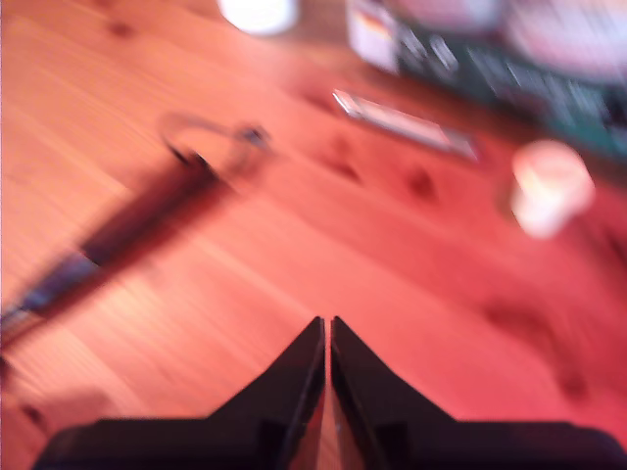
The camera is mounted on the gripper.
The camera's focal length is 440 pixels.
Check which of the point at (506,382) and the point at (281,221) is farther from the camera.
point at (281,221)
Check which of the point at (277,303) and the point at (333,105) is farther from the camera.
point at (333,105)
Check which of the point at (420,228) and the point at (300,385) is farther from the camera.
point at (420,228)
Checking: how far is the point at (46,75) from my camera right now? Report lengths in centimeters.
43.8
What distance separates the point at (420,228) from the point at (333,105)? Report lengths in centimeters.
13.9
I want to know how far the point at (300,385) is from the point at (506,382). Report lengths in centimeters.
18.0
